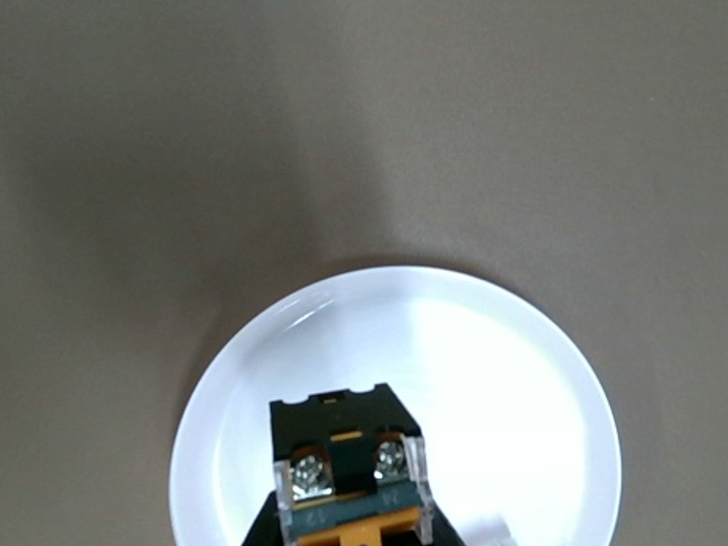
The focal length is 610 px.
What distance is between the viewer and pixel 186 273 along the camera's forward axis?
24.9cm

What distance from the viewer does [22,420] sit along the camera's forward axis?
0.252 metres

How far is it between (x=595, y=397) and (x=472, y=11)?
0.164m

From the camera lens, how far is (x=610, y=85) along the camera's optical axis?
24.7 centimetres

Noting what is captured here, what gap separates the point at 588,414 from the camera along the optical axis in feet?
0.821

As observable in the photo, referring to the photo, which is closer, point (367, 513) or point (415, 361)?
point (367, 513)

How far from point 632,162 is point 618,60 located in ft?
0.137

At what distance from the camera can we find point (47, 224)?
0.246 m

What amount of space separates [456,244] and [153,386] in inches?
5.43

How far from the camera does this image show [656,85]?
24.8cm

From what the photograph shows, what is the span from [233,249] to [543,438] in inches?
5.99

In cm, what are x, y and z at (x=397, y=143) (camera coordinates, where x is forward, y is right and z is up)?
(24.7, 1.4, 5.2)

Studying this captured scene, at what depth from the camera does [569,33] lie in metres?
0.245

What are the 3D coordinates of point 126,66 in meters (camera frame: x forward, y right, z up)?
(0.241, -0.091, 0.079)

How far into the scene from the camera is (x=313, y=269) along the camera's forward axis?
250 mm

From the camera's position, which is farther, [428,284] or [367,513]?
[428,284]

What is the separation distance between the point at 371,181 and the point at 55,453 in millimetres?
172

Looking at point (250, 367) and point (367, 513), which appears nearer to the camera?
point (367, 513)

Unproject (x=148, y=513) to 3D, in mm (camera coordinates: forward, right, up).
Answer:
(257, -91, -102)

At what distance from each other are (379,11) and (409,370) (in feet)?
0.470

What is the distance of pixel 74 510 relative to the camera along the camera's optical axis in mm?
256
